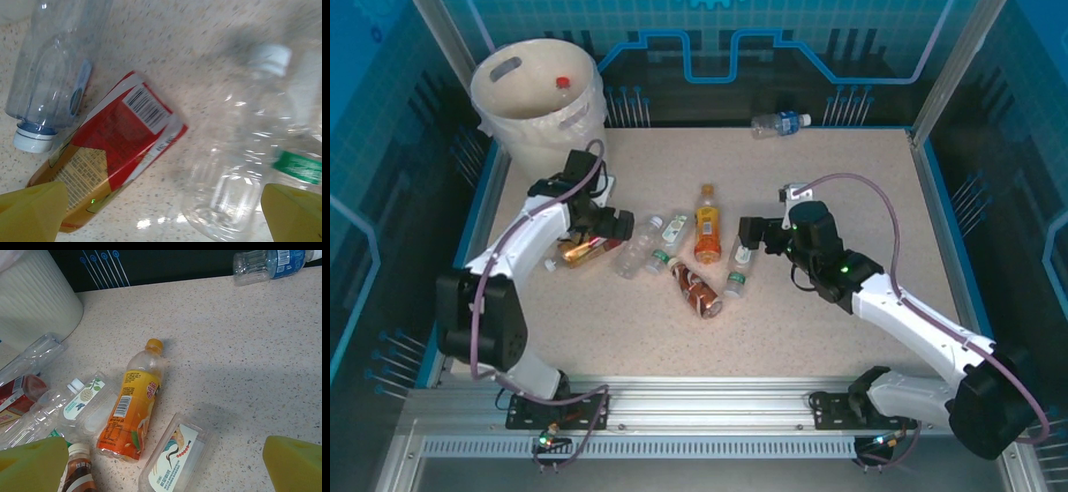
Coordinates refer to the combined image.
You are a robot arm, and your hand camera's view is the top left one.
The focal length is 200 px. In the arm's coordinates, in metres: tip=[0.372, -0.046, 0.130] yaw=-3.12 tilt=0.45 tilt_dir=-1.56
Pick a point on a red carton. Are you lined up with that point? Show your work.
Red carton: at (116, 151)
Spot straight below the gripper: (163, 151)
Offset right in the image ≈ -0.036 m
Offset up in the image ≈ 0.011 m
Image right, in the arm's axes = (cos(yaw), sin(yaw)) = (cos(-3.12), sin(-3.12)) = (-1.000, -0.022)
Image up, in the arm's axes = (-sin(yaw), cos(yaw)) = (0.022, -1.000)
Move = offset right * image right + offset up * image up = -0.036 * (-1.000, -0.022) + 0.011 * (0.022, -1.000) = (0.036, -0.010) m
Goal = tip + move = (0.372, -0.046) + (0.036, -0.010) = (0.408, -0.056) m
Distance to move = sqrt(0.036^2 + (-0.010)^2) = 0.037 m
Lined up (within 0.02 m)? 0.037 >= 0.02, so no
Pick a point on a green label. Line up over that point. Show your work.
Green label: at (300, 167)
Spot straight below the gripper: (163, 151)
Offset right in the image ≈ 0.112 m
Offset up in the image ≈ -0.005 m
Image right, in the arm's axes = (cos(yaw), sin(yaw)) = (cos(-3.12), sin(-3.12)) = (-1.000, -0.022)
Image up, in the arm's axes = (-sin(yaw), cos(yaw)) = (0.022, -1.000)
Move = offset right * image right + offset up * image up = 0.112 * (-1.000, -0.022) + (-0.005) * (0.022, -1.000) = (-0.112, 0.003) m
Goal = tip + move = (0.372, -0.046) + (-0.112, 0.003) = (0.260, -0.043) m
Distance to move = sqrt((-0.112)^2 + 0.003^2) = 0.112 m
Lined up to begin with (within 0.02 m)? 0.112 >= 0.02, so no
